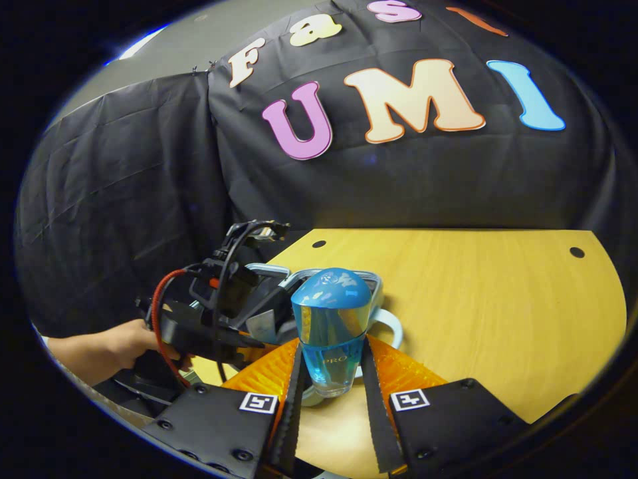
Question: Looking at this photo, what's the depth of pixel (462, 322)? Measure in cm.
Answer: About 30.3 centimeters from the camera.

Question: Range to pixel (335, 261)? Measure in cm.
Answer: 67.5 centimeters or so.

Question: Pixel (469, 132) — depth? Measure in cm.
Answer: I'd estimate 42.1 centimeters.

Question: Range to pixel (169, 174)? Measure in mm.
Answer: 723 millimeters or so.

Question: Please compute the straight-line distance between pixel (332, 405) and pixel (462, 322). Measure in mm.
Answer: Just about 283 millimeters.

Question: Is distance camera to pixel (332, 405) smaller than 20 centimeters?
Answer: no

